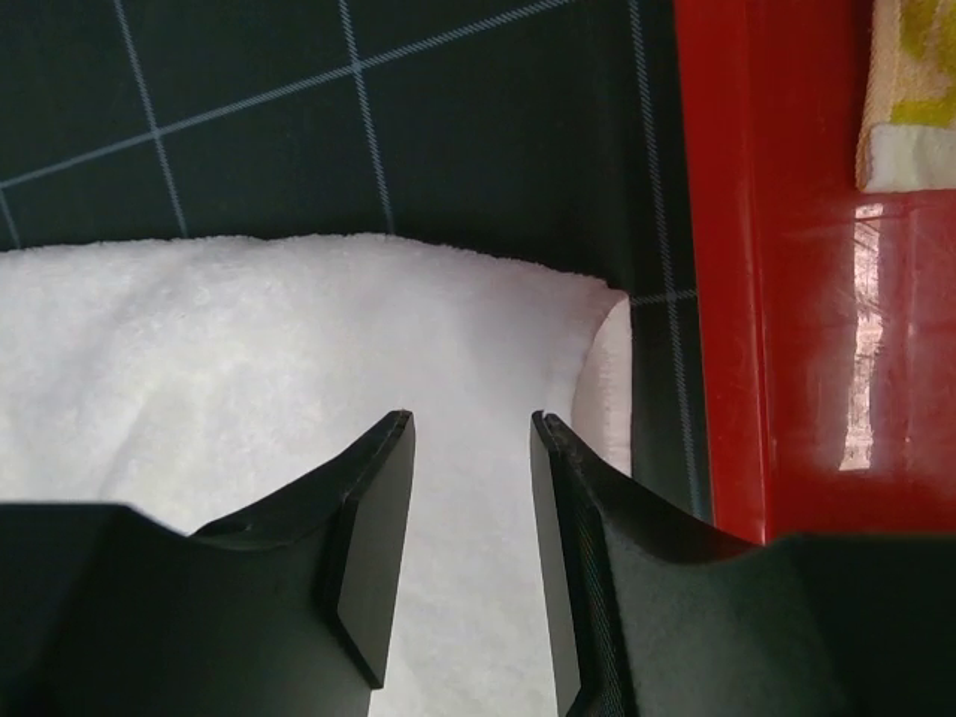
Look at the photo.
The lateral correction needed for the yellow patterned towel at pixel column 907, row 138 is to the right.
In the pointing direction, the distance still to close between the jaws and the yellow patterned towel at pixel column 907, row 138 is 7 cm.
